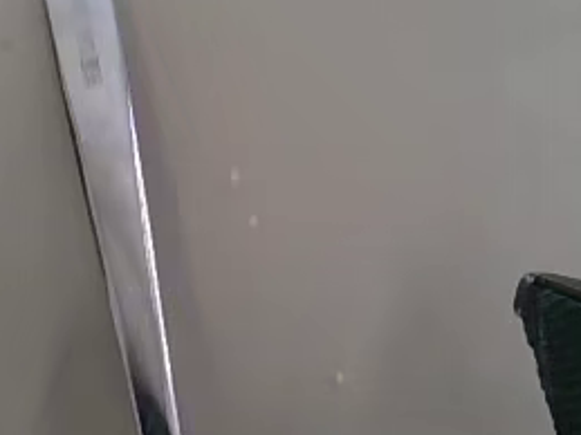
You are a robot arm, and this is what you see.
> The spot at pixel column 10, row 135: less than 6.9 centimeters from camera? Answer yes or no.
No.
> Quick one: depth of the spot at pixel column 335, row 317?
12.0 centimeters.
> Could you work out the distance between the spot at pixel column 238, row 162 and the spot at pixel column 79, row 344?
3.5 centimeters.
